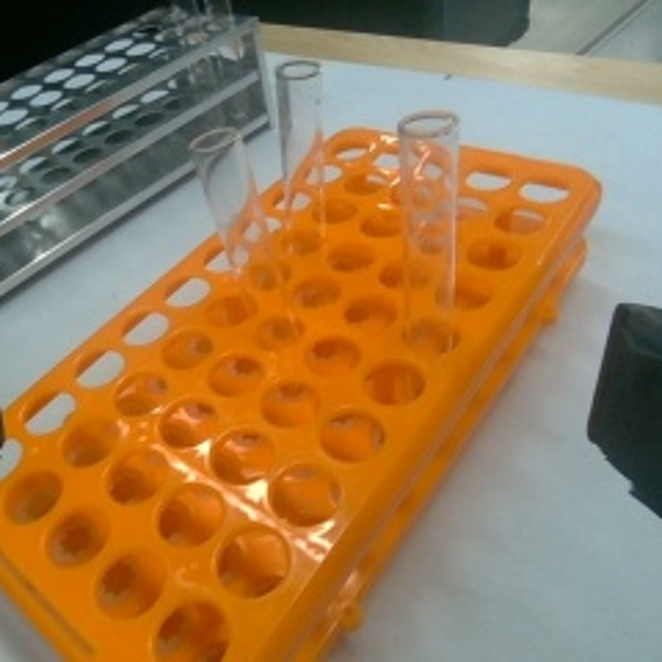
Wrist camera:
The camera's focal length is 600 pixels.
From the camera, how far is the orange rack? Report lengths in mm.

about 163 mm

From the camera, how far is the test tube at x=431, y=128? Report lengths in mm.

about 150 mm

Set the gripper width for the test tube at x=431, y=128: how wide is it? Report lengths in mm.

about 13 mm

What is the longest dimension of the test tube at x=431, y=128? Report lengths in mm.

about 70 mm

